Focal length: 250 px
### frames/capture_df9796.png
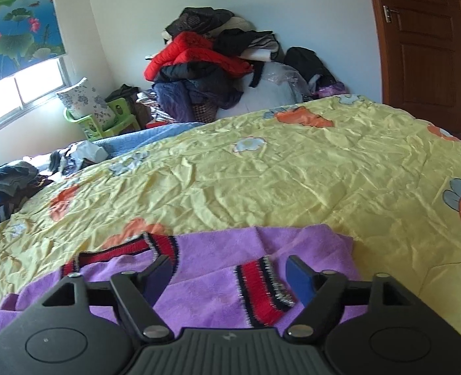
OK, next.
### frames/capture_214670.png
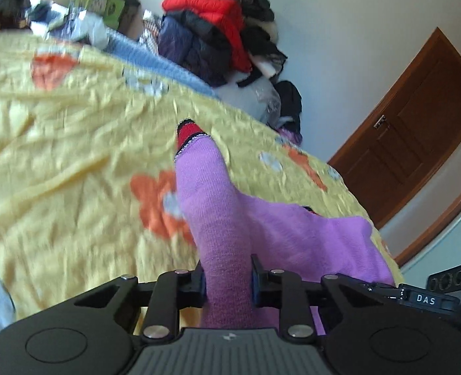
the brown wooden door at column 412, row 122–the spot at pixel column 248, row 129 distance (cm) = 196.7
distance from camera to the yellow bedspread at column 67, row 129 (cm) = 21.6
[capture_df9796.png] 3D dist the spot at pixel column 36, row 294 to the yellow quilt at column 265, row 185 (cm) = 36.4
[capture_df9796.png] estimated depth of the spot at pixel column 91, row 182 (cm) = 51.9
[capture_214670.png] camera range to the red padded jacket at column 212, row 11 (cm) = 111.3
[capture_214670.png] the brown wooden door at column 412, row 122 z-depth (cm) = 164.9
